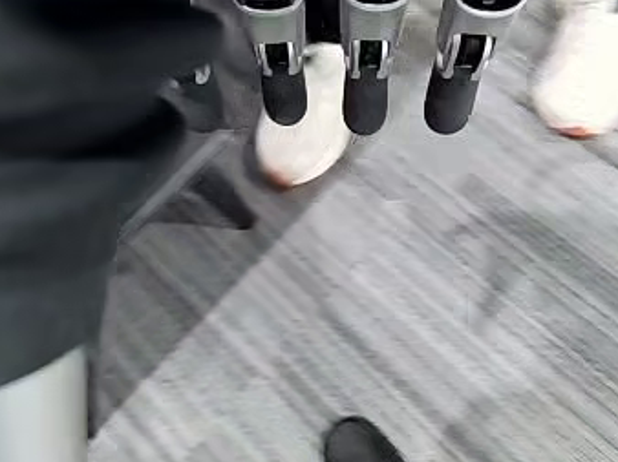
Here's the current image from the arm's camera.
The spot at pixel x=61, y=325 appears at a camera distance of 0.069 m.
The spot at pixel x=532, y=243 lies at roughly 0.607 m from the camera.
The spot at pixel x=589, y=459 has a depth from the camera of 0.538 m.
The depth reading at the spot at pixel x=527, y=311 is 0.584 m.
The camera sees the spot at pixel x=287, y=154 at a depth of 0.646 m.
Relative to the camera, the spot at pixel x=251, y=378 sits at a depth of 0.609 m.
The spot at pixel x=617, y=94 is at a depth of 0.596 m.
